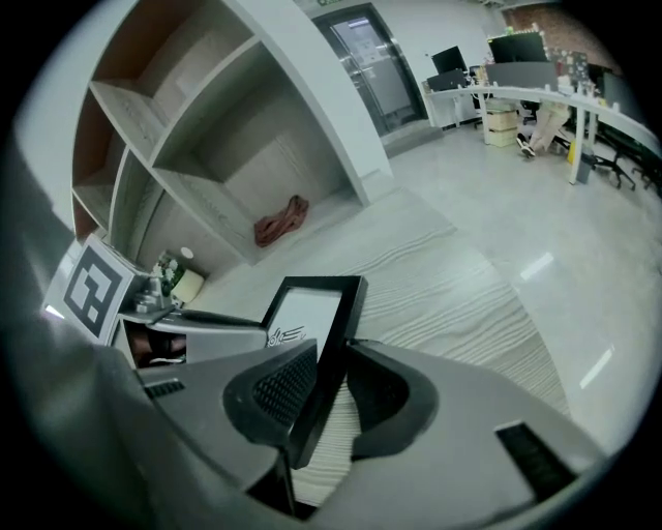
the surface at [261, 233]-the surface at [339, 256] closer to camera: The surface at [339, 256]
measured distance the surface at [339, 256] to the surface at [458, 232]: 135 millimeters
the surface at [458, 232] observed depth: 127 millimeters
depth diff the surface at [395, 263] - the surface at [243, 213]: -191 millimeters
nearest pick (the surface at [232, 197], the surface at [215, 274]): The surface at [232, 197]
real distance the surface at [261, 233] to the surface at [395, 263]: 290 millimeters
